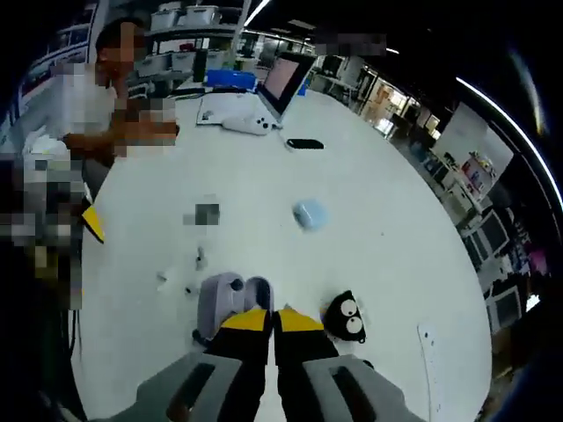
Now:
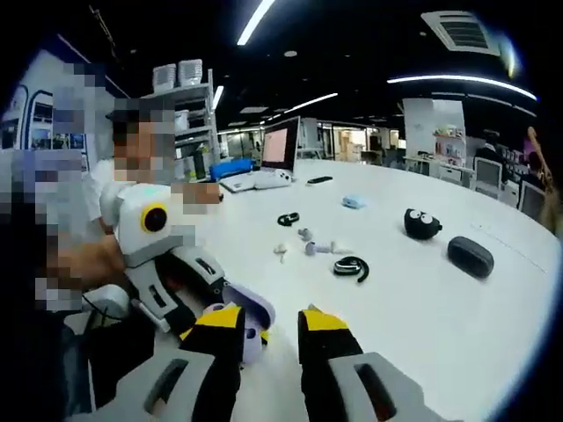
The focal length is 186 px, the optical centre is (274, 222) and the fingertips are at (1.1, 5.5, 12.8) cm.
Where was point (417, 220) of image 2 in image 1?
[343, 320]
